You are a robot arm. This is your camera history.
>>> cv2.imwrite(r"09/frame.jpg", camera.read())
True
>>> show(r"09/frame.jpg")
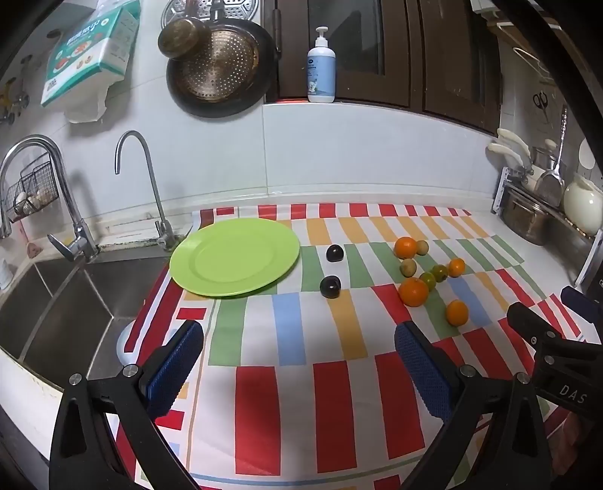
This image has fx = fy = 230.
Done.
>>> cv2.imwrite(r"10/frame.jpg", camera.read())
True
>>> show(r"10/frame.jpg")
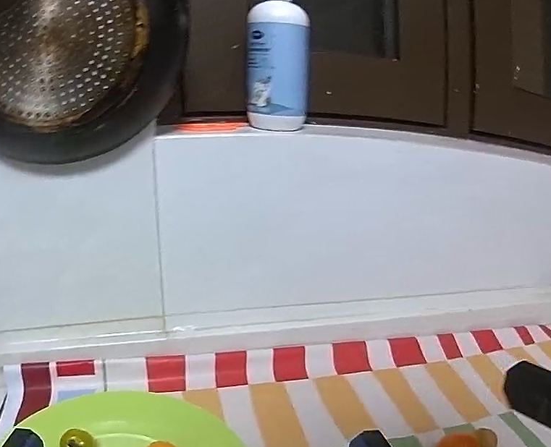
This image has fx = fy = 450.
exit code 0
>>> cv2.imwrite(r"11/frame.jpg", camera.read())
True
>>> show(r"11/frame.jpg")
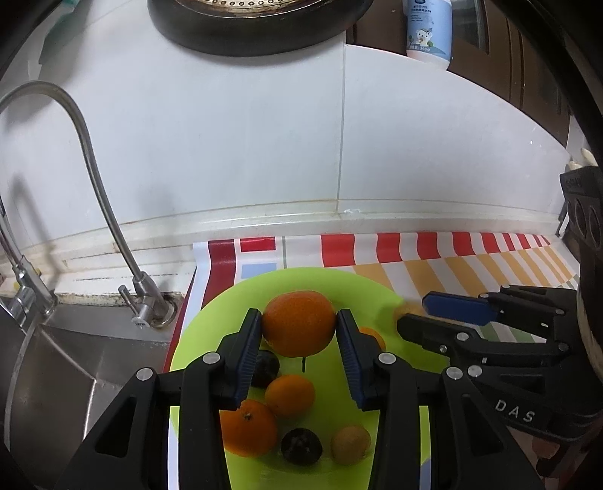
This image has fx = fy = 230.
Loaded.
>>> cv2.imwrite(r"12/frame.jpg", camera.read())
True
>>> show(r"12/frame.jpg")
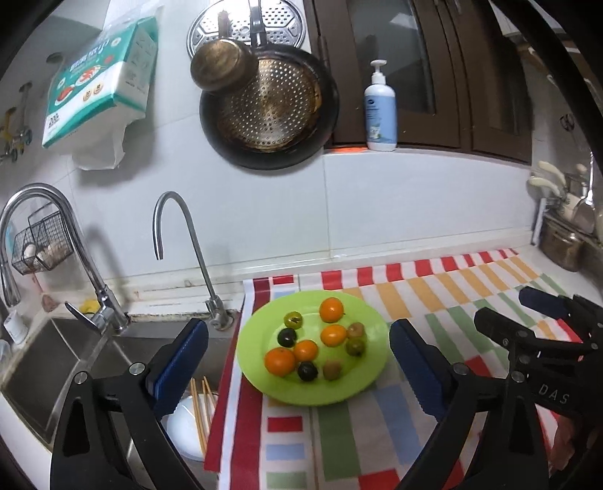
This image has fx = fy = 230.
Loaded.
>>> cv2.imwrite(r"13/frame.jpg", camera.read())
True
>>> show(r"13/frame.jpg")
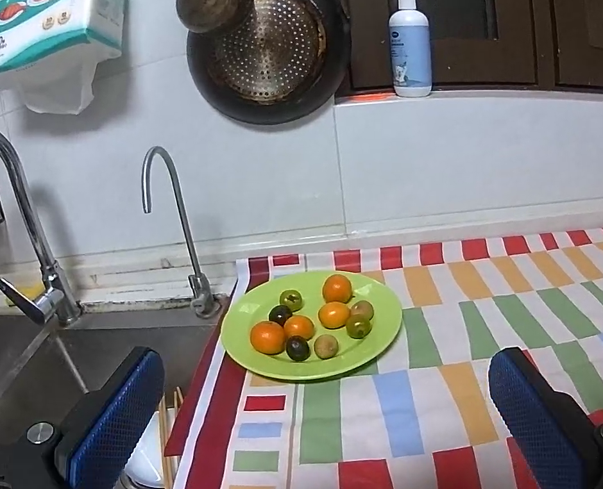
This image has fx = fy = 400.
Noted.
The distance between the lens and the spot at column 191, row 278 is 56.1 cm.
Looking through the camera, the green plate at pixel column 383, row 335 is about 42.7 cm away.
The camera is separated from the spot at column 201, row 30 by 43.0 cm.
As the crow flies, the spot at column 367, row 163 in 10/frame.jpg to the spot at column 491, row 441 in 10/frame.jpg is 30.1 cm.
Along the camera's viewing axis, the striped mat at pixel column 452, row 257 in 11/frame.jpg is 28.3 cm out.
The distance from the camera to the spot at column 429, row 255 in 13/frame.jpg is 59.8 cm.
